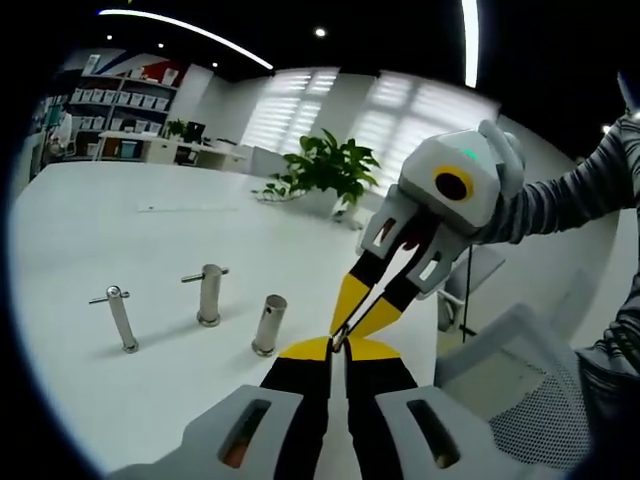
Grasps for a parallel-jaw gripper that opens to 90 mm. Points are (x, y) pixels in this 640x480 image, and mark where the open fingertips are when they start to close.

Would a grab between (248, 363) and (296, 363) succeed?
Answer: No

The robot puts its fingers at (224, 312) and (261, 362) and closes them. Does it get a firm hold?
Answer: No

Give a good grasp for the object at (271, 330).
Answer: [[248, 318], [290, 332]]

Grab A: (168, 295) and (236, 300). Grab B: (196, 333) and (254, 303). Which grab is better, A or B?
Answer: A

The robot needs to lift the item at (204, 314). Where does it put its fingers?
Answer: [[175, 310], [230, 285]]

